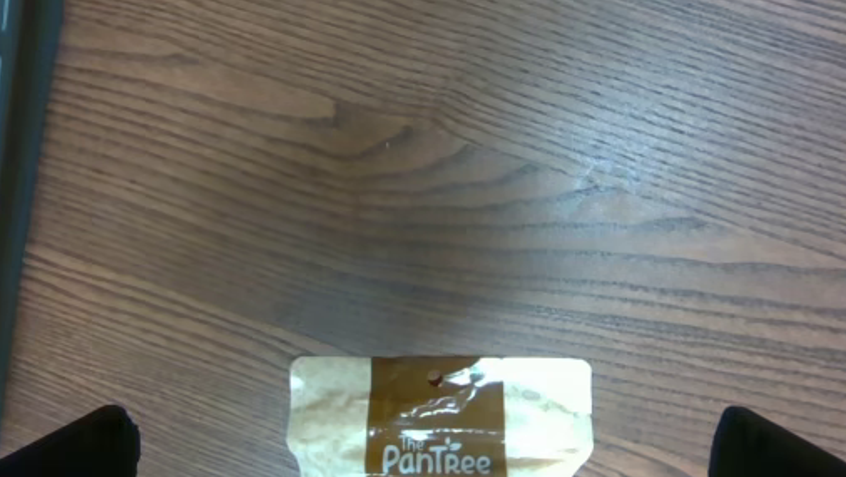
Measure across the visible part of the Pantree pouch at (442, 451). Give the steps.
Physical span: about 15.4 cm
Edge pixels: (291, 451), (591, 451)
Span in pixels = 591 - 291 = 300 px
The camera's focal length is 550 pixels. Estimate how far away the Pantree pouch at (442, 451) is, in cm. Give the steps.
Distance = focal length * physical span / span in pixels = 550 * 15.4 / 300 = 28.2 cm
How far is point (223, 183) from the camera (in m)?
0.281
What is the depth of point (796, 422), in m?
0.272
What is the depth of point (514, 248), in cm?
27.2
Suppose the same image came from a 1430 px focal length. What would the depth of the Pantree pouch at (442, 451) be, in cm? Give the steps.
Distance = focal length * physical span / span in pixels = 1430 * 15.4 / 300 = 73.4 cm
